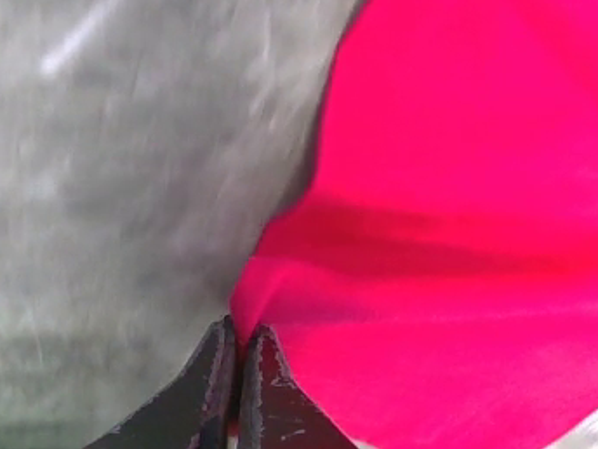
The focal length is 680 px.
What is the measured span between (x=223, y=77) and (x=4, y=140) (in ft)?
0.168

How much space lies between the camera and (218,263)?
0.592 feet

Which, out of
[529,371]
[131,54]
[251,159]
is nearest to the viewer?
[131,54]

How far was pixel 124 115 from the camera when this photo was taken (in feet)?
0.509

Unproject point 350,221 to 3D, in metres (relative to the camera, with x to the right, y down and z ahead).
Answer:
(0.014, -0.001, 0.189)

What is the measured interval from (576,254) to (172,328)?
13.1 centimetres

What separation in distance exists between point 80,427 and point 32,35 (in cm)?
10.5

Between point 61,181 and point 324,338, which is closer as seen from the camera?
point 61,181

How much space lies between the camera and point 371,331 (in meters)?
0.200

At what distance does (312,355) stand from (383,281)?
0.030 meters

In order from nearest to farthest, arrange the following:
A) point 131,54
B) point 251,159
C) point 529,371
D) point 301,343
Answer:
point 131,54, point 251,159, point 301,343, point 529,371

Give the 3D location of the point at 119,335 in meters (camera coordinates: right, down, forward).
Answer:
(-0.048, 0.029, 0.177)

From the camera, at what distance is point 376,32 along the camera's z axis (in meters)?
0.170

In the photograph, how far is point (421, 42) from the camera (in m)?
0.174

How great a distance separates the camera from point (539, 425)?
0.253 metres

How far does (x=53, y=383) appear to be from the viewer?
6.93 inches

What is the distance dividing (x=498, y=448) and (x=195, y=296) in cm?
13.7

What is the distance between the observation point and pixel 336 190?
0.602 ft

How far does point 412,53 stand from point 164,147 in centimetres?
6.7

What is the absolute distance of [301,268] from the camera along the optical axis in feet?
0.601

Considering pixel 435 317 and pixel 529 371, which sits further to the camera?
pixel 529 371

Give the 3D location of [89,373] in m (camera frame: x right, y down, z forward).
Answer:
(-0.056, 0.040, 0.179)
